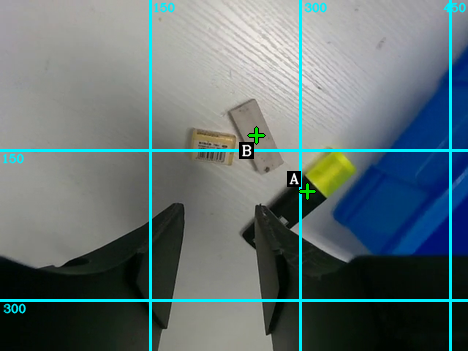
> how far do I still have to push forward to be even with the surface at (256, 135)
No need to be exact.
8 centimetres
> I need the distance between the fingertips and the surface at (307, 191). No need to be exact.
10 centimetres
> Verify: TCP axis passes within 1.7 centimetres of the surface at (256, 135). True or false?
False
